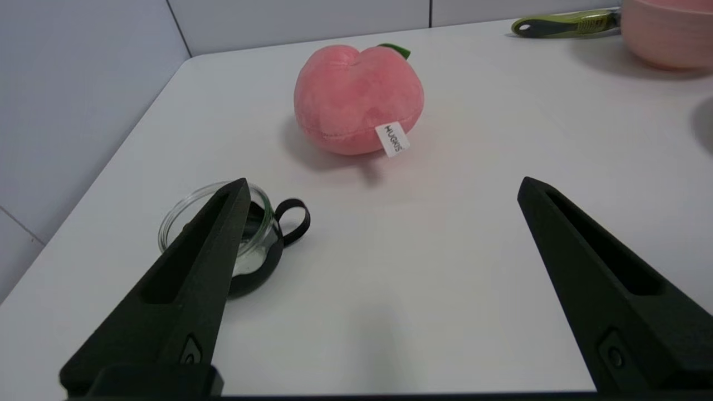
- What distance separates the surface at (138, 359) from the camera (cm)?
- 6.2 cm
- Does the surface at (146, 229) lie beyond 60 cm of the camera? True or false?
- false
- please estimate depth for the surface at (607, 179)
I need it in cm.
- 29.5 cm
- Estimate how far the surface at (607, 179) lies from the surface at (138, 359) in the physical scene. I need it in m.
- 0.340 m
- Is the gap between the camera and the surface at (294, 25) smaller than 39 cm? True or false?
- false
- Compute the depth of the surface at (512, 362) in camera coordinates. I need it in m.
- 0.201 m
